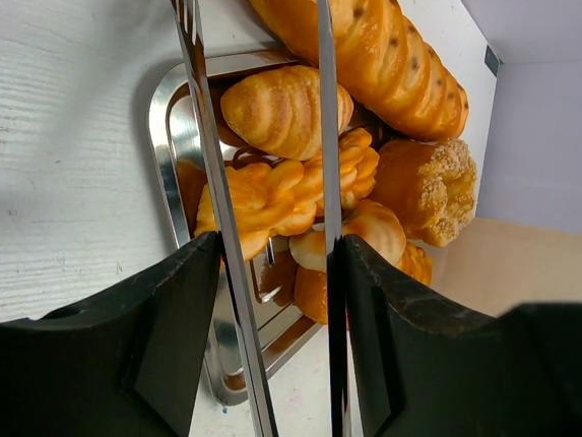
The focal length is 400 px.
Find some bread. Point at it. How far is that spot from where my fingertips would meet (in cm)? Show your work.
Where the fingertips would meet: at (279, 242), depth ≈ 14.9 cm
Bread: at (271, 109), depth ≈ 25.2 cm
Forward = object depth − fingertip depth = 25.2 − 14.9 = 10.3 cm
Right of the fingertips ≈ -0.9 cm
Down from the fingertips ≈ -7.2 cm
Total distance = √(forward² + right² + down²) = √(10.3² + (-0.9)² + (-7.2)²) = 12.6 cm
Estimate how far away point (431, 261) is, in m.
0.488
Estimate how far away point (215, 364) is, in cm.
29.1
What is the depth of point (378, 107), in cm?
37.1
